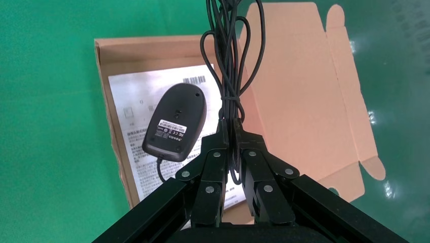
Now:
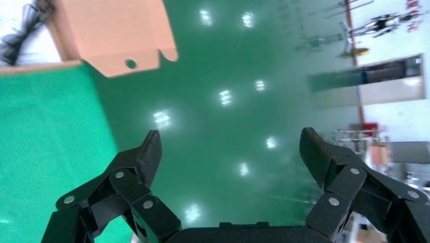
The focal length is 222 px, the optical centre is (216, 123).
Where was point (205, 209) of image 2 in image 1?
out of view
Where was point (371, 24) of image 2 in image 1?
out of view
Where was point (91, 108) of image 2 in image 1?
out of view
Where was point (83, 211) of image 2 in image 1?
on the gripper
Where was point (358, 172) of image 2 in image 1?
on the gripper
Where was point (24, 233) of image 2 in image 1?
out of view
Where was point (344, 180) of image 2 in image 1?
on the gripper
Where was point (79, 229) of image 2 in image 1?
on the gripper
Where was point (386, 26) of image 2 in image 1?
out of view
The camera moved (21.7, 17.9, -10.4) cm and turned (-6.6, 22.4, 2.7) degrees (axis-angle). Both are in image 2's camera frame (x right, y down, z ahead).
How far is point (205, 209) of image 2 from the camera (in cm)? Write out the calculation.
In image 1: out of view, so can't triangulate
Depth ≈ 71.3 cm
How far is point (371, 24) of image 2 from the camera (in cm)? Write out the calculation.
In image 1: out of view, so can't triangulate
Depth ≈ 415.1 cm
